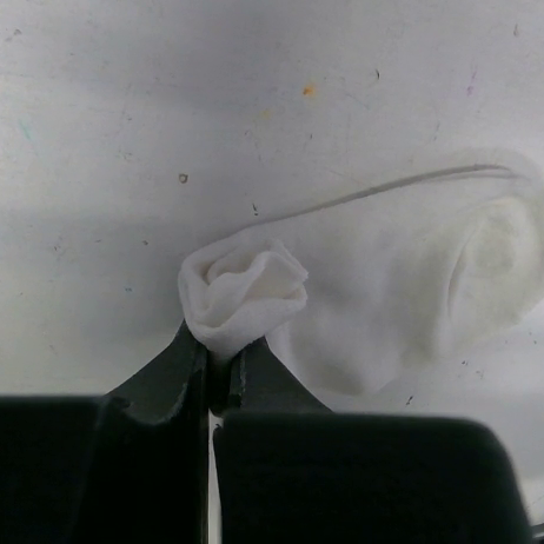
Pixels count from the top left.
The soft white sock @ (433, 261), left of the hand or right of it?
right
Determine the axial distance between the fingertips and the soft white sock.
3.6 centimeters
